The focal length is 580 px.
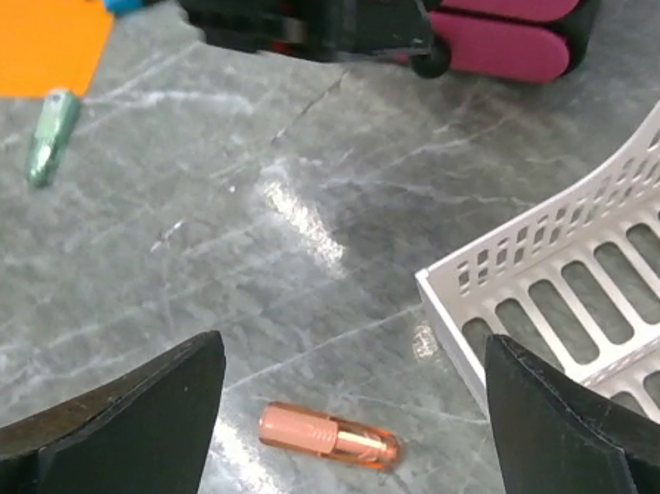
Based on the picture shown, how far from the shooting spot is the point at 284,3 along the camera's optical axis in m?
0.23

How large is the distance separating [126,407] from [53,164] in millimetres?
450

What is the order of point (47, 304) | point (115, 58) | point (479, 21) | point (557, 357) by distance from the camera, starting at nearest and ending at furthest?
point (557, 357) → point (479, 21) → point (47, 304) → point (115, 58)

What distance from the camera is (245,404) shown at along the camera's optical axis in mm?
370

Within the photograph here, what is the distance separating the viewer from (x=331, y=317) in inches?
14.92

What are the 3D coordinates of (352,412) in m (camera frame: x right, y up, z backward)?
(0.014, -0.102, -0.352)

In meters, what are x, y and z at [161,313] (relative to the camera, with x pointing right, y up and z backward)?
(-0.117, -0.047, -0.412)

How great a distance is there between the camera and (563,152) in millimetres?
385

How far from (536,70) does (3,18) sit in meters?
0.49

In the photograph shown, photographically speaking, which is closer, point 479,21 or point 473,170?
point 479,21

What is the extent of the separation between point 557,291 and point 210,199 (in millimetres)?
253

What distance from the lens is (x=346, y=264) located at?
0.39 meters

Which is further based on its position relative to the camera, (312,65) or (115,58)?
(115,58)

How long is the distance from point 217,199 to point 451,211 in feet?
0.56

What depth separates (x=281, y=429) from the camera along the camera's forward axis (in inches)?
13.56

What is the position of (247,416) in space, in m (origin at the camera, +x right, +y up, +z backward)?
(-0.052, -0.108, -0.367)

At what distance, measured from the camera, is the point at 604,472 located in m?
0.07

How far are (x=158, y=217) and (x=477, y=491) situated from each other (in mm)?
294

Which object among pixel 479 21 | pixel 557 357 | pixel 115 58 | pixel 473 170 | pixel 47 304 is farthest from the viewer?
pixel 115 58

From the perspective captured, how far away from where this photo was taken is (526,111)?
1.326 ft

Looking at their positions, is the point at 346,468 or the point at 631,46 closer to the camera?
the point at 346,468

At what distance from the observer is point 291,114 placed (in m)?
0.45

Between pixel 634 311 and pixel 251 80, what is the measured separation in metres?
0.33
